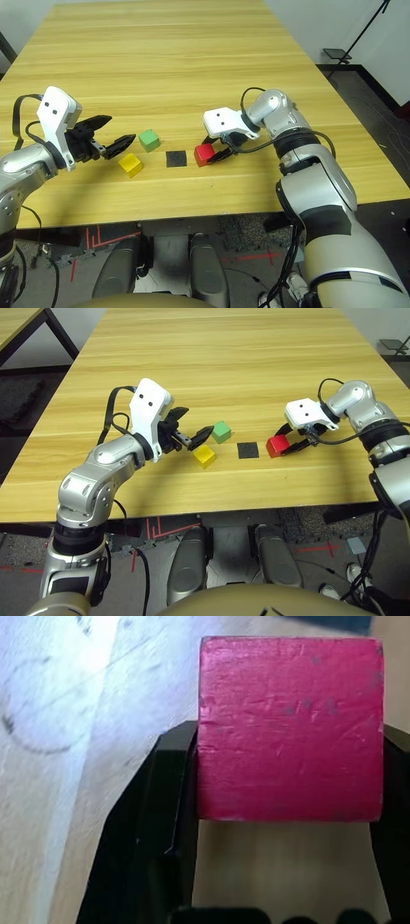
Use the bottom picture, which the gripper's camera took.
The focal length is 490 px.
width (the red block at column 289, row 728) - 4.1 centimetres.
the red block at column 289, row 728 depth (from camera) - 10.9 centimetres.
